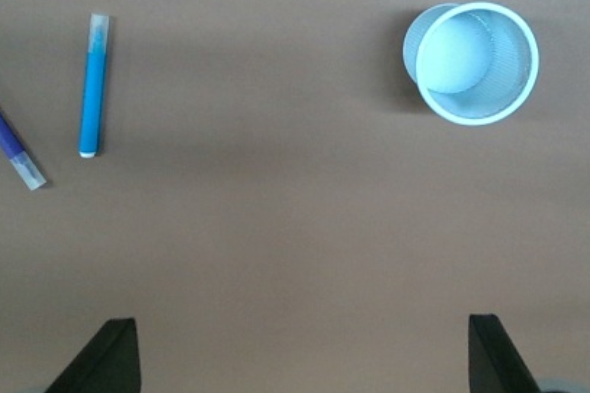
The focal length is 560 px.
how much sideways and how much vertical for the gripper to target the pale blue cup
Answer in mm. The offset is 129 mm right and 77 mm up.
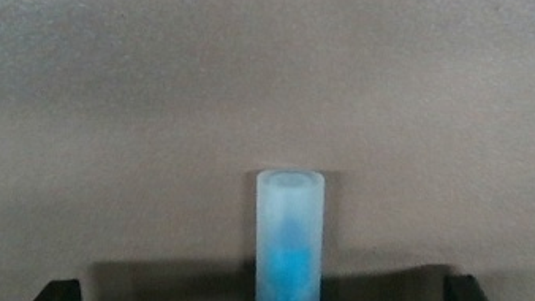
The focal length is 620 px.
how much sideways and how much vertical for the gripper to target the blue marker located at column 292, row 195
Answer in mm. The offset is 8 mm right and 32 mm up.
